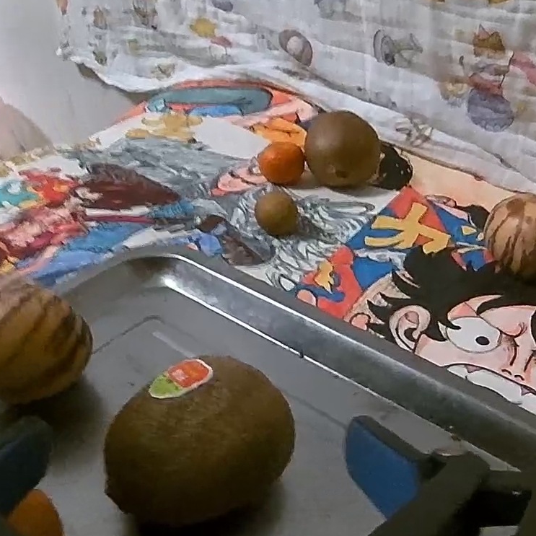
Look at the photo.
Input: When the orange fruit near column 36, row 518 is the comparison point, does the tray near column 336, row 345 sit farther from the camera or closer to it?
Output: Farther.
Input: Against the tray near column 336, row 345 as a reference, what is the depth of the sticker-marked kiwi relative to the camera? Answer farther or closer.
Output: Closer.
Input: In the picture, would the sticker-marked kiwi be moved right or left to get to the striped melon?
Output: Left.
